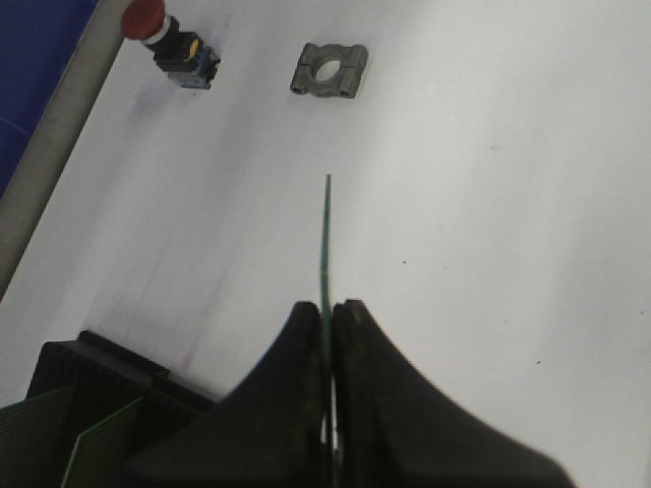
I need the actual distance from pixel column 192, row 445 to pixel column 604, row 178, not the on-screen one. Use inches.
about 10.8in
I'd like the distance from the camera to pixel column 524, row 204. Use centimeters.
about 28.4cm
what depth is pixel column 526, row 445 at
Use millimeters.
about 248mm
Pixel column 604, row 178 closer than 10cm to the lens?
no
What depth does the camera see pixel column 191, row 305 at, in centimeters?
about 35.0cm
